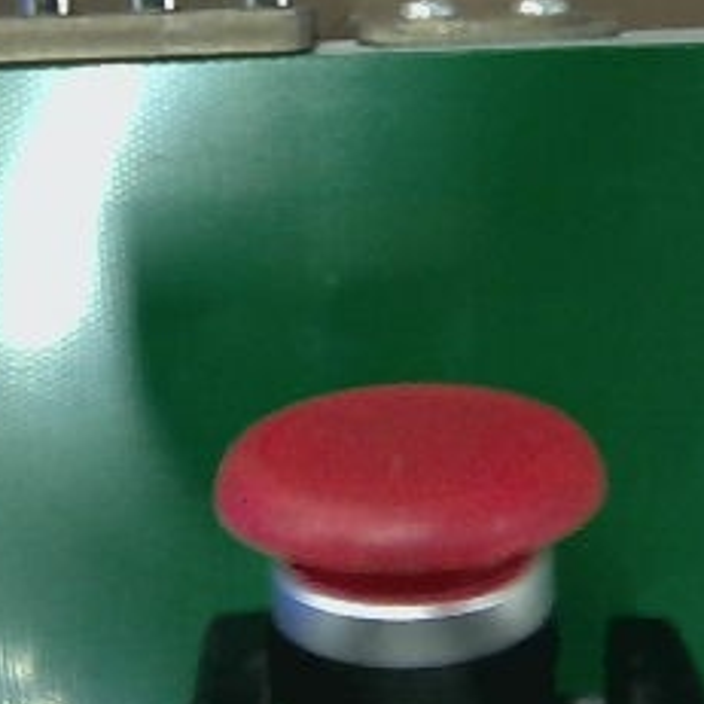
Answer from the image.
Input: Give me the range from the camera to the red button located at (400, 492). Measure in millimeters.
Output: The depth is 147 mm.
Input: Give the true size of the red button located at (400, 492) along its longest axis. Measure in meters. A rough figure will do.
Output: About 0.04 m.
